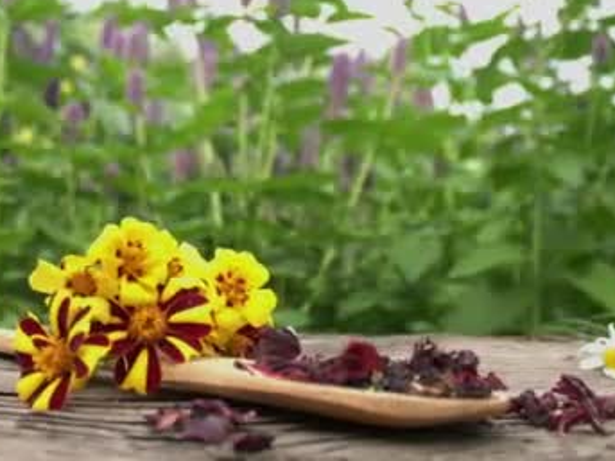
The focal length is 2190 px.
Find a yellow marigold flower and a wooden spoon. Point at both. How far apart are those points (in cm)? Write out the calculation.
Yellow marigold flower: pixel (56, 354), depth ≈ 75.3 cm
Wooden spoon: pixel (225, 381), depth ≈ 75.1 cm
Gap across the image ≈ 5.9 cm
Depth gap = 75.3 - 75.1 = 0.2 cm
Distance = √(gap across the image² + depth gap²) = √(5.9² + 0.2²) = 5.9 cm
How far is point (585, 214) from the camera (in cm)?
122.8
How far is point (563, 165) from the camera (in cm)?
116.0
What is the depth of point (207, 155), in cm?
132.6
